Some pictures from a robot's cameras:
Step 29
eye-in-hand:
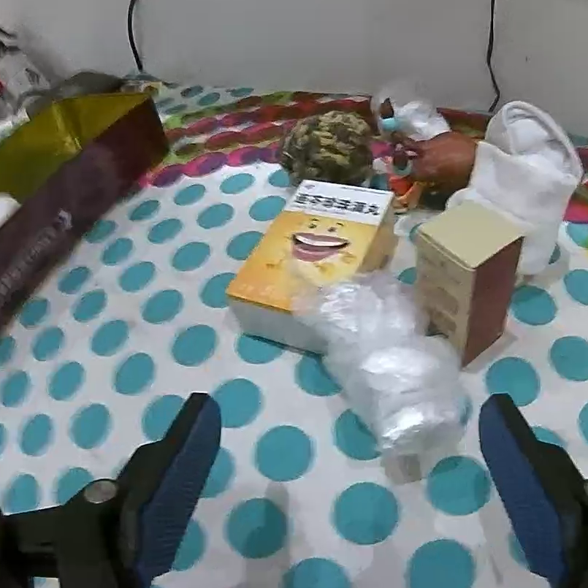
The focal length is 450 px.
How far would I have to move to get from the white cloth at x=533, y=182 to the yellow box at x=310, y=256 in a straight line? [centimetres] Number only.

10.1

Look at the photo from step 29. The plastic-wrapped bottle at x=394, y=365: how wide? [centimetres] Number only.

3.6

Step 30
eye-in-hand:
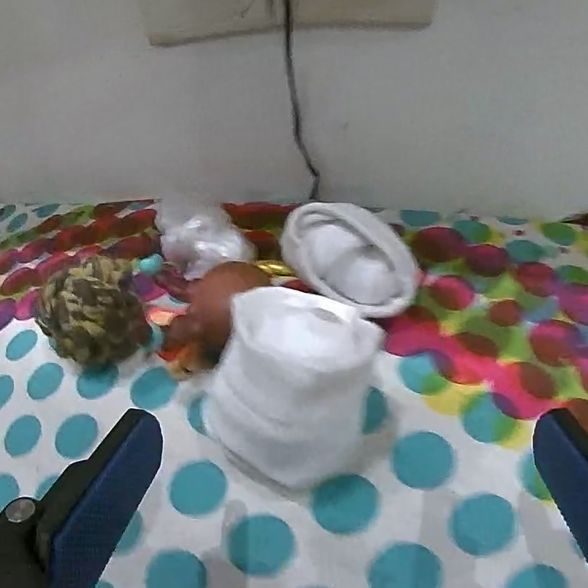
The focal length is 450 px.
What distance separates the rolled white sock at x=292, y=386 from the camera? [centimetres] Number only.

11.9

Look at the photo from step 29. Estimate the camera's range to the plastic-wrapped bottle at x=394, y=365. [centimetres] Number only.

15.1

